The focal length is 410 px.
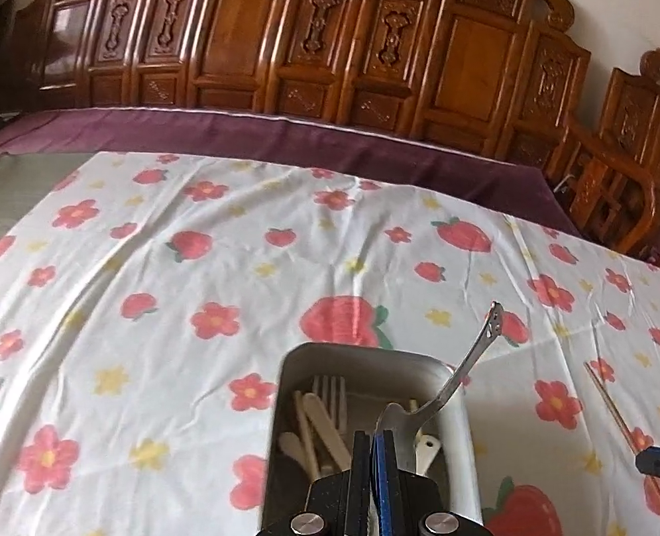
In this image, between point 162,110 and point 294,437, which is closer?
point 294,437

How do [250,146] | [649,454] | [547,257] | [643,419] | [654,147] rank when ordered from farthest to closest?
1. [654,147]
2. [250,146]
3. [547,257]
4. [643,419]
5. [649,454]

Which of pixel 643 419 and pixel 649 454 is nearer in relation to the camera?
pixel 649 454

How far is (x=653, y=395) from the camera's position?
1.122 ft

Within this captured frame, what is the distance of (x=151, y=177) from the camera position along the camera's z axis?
1.799 ft

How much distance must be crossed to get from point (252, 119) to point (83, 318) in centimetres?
90.4

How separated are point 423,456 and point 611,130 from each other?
1.313 m

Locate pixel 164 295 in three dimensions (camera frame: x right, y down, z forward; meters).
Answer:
(-0.157, 0.021, 0.366)

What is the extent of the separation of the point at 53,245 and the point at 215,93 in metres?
0.930

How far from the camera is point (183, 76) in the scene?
1161mm

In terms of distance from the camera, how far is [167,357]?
1.018 feet

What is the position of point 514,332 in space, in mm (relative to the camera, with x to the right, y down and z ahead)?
(191, 62, 389)

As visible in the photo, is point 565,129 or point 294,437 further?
point 565,129

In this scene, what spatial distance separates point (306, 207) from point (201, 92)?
91.0cm

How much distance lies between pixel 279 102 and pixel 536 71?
0.782 m

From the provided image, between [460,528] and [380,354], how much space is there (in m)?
0.209

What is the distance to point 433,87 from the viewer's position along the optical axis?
1102 mm

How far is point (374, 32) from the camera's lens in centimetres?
106.2

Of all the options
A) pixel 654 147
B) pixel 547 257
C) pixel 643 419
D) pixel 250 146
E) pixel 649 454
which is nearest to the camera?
pixel 649 454

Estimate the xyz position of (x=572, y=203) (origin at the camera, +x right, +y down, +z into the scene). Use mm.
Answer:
(645, -201, 959)

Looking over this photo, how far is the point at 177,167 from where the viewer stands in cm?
57.6

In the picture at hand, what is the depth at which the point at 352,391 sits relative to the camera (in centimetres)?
29.9

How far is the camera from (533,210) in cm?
90.1
